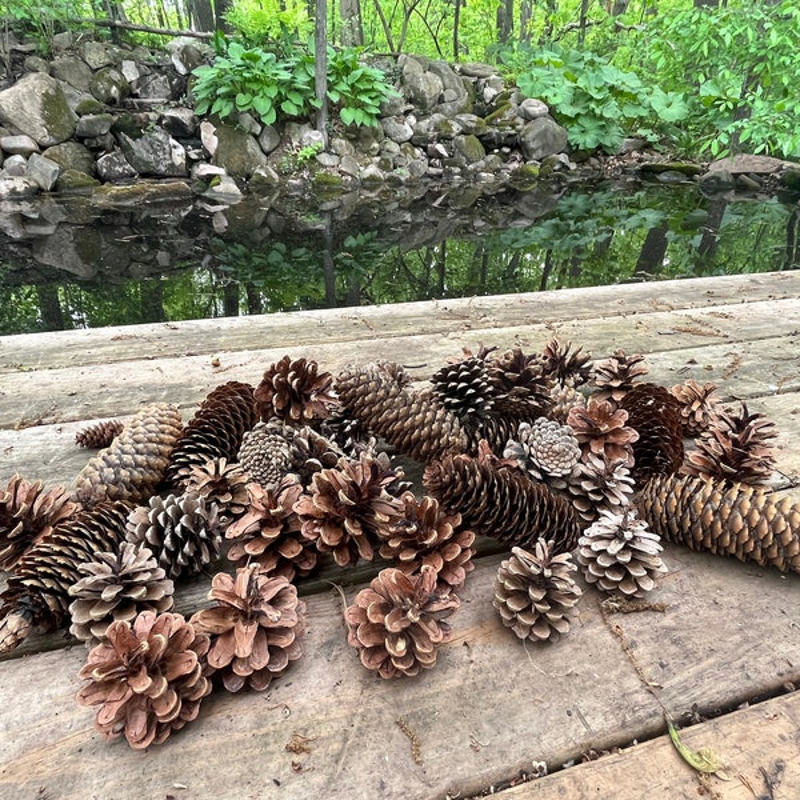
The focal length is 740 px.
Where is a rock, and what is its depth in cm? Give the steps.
Pixel: (155, 155)
Edges: (120, 143), (186, 164)
Size in pixels = sqrt((186 - 120)**2 + (164 - 143)**2) = 69 px
True size ~ 32.6 cm
Distance = focal length * true size / size in pixels = 740 * 32.6 / 69 = 349.6 cm
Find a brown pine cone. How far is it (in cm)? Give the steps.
Pixel: (146, 678)
Edges: (107, 738), (184, 620)
Size in pixels = sqrt((184 - 107)**2 + (738 - 620)**2) = 141 px
True size ~ 7.7 cm
Distance = focal length * true size / size in pixels = 740 * 7.7 / 141 = 40.4 cm
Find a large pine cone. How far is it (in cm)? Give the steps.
Pixel: (502, 503)
Edges: (426, 470), (578, 535)
Size in pixels = sqrt((578 - 426)**2 + (535 - 470)**2) = 165 px
True size ~ 11.1 cm
Distance = focal length * true size / size in pixels = 740 * 11.1 / 165 = 49.8 cm
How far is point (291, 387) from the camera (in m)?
0.57
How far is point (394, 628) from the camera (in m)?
0.43
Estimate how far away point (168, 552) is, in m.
0.48
